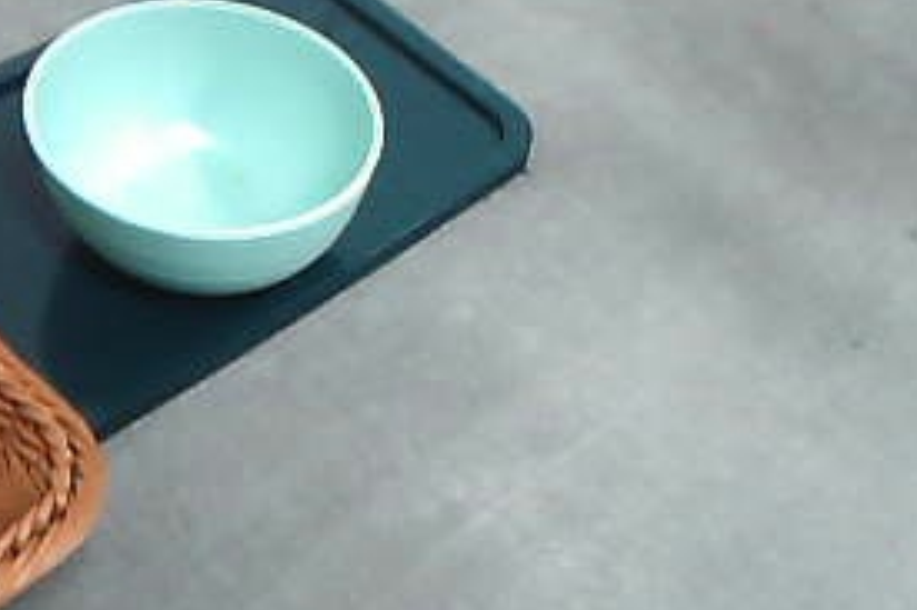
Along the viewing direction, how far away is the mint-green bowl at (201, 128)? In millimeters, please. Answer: 574 mm
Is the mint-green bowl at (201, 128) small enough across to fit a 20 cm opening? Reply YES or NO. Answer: YES
